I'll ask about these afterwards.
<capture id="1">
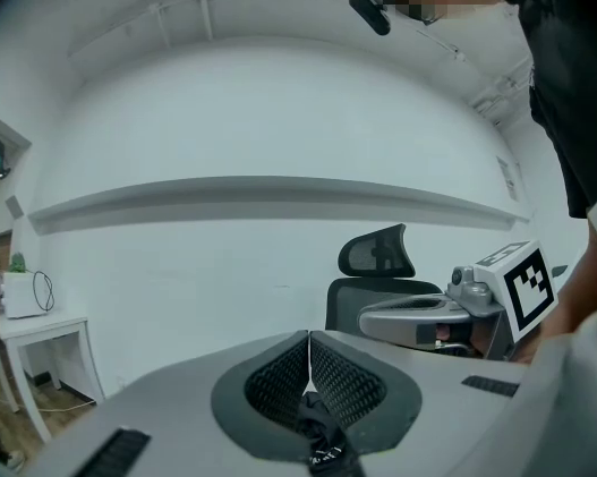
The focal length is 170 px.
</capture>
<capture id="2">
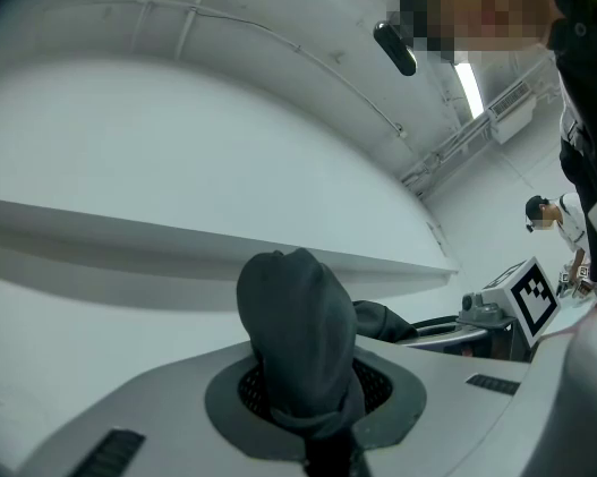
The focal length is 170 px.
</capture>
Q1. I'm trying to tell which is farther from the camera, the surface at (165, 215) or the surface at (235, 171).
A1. Probably the surface at (235, 171).

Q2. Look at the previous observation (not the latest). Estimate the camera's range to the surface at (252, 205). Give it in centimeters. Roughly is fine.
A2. 85 cm.

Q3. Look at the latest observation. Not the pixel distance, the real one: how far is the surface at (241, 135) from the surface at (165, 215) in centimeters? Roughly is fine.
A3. I get 51 cm.

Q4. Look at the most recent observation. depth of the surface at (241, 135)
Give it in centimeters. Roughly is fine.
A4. It's roughly 65 cm from the lens.

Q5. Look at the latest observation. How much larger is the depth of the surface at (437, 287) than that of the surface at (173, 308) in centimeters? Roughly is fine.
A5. It's 112 cm deeper.

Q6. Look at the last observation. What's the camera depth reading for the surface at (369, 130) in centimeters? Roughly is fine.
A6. 167 cm, roughly.

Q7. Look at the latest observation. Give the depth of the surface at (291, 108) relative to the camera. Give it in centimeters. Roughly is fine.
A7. I'd say 128 cm.

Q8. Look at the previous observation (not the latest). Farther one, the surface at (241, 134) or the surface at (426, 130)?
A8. The surface at (426, 130) is farther.

